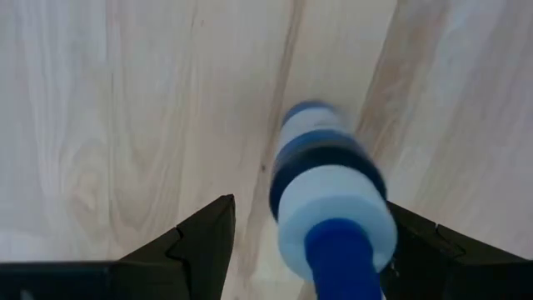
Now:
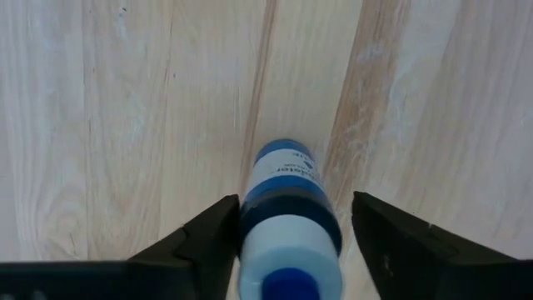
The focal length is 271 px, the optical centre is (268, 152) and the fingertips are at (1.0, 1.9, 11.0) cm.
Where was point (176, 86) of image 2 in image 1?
[203, 35]
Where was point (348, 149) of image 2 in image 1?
[384, 112]
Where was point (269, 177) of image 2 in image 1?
[298, 135]
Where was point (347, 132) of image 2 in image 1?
[385, 92]
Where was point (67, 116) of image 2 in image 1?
[88, 68]
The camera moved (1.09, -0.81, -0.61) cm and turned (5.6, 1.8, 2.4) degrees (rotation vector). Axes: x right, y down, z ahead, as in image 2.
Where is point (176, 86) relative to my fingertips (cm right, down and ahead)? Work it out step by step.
Same point in image 1: (203, 35)
Lens distortion: small
With the camera's turn undone = (203, 35) rotated by (-5.6, -1.8, -2.4) degrees = (192, 67)
Shift in y = 67 - 86 = -19 px
Pixels from centre = 67 - 152 = -85 px
Depth = (focal length * move down - pixels from centre * move ahead) / shift = (271 * (-0.81) - (-85) * (-0.61)) / (-19) = (-219.51 - 51.85) / (-19) = -271.36 / (-19) = 14.3 cm
Right of the camera = (x - centre x) * depth / focal length = (176 - 268) * 14.3 / 271 = -4.9 cm
Down from the camera = (y - centre y) * depth / focal length = (86 - 152) * 14.3 / 271 = -3.5 cm
Offset = (right, down, depth) - fingertips = (-4.9, -3.5, 14.3) - (1.0, 1.9, 11.0) = (-5.9, -5.4, 3.3) cm
If I closed now, would that point be between the fingertips? no
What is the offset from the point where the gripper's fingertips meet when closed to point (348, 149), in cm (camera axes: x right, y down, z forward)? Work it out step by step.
Same point in image 1: (384, 112)
Lens distortion: small
With the camera's turn undone = (384, 112) rotated by (-5.6, -1.8, -2.4) degrees = (372, 135)
Shift in x = 372 - 348 = 24 px
Pixels from centre = 372 - 268 = 104 px
Depth = (focal length * move right - pixels from centre * move ahead) / shift = (271 * 1.09 - 104 * (-0.61)) / 24 = (295.39 - (-63.44)) / 24 = 358.83 / 24 = 15.0 cm
Right of the camera = (x - centre x) * depth / focal length = (348 - 268) * 15.0 / 271 = 4.4 cm
Down from the camera = (y - centre y) * depth / focal length = (149 - 152) * 15.0 / 271 = -0.2 cm
Offset = (right, down, depth) - fingertips = (4.4, -0.2, 15.0) - (1.0, 1.9, 11.0) = (3.4, -2.1, 4.0) cm
If I closed now, would that point be between the fingertips? no
